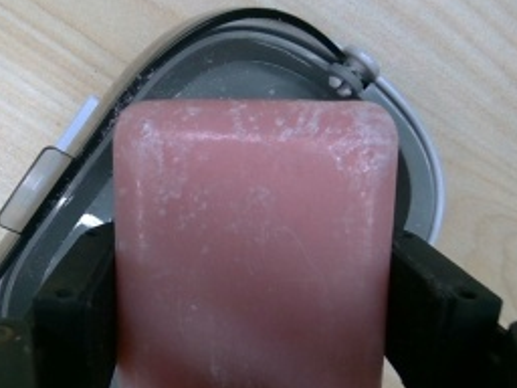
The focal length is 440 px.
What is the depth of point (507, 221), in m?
0.160
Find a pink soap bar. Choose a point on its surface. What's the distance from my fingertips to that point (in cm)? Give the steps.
Where the fingertips would meet: at (242, 251), depth ≈ 11.2 cm
Pink soap bar: at (253, 180), depth ≈ 7.4 cm
Forward = object depth − fingertip depth = 7.4 − 11.2 = -3.8 cm
Right of the fingertips ≈ -0.1 cm
Down from the fingertips ≈ -1.4 cm
Distance = √(forward² + right² + down²) = √((-3.8)² + (-0.1)² + (-1.4)²) = 4.1 cm
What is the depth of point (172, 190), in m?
0.076
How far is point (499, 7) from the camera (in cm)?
14.2
